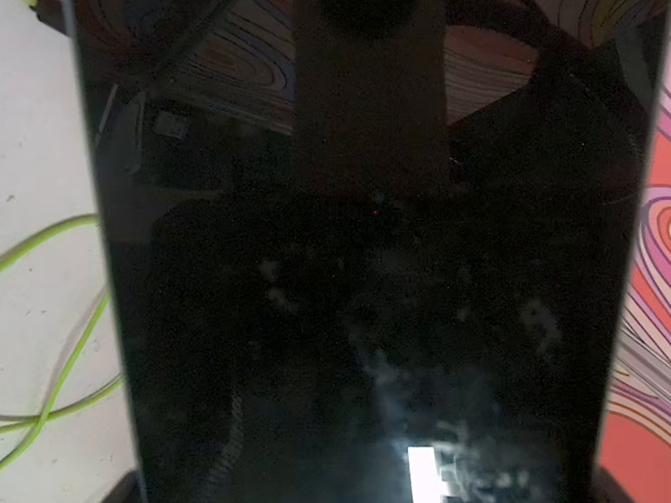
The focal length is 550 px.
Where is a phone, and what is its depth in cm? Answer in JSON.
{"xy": [359, 402], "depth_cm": 8.1}
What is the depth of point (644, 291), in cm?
68.9
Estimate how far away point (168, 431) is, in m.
0.084
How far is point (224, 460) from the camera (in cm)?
8.6
